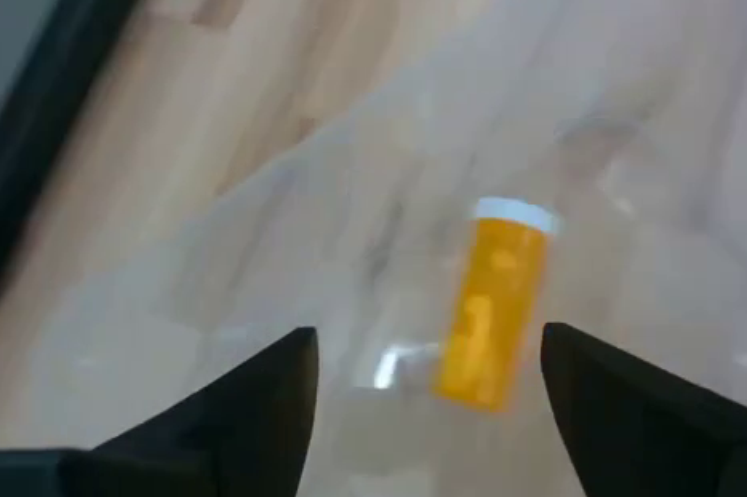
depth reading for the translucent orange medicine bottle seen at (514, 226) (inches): 6.1
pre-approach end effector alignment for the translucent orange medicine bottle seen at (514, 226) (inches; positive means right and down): (1.2, -0.5)
